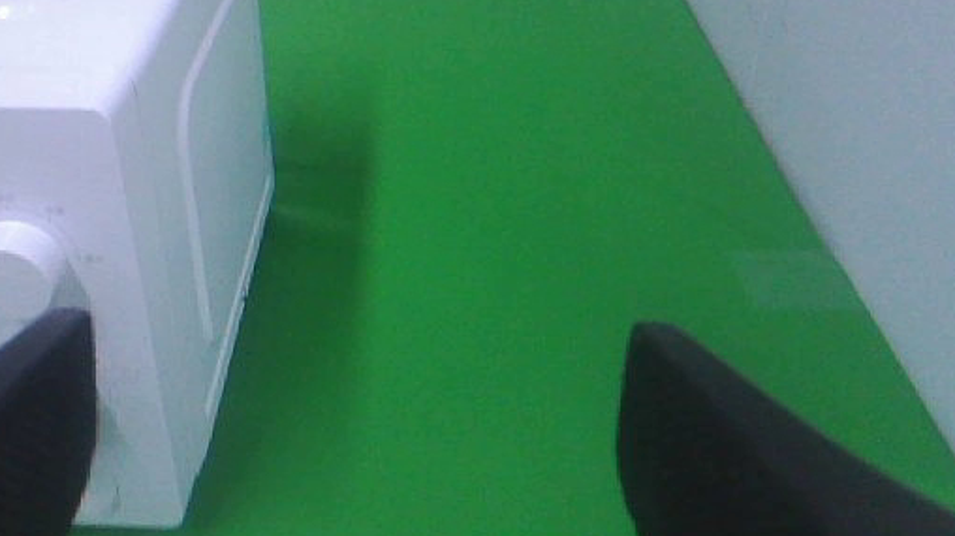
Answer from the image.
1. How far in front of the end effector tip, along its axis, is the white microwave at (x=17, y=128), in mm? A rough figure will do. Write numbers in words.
Two hundred twenty-four millimetres.
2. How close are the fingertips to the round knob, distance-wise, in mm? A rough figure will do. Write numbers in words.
Two hundred seventy-one millimetres.
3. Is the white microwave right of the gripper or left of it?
Left.
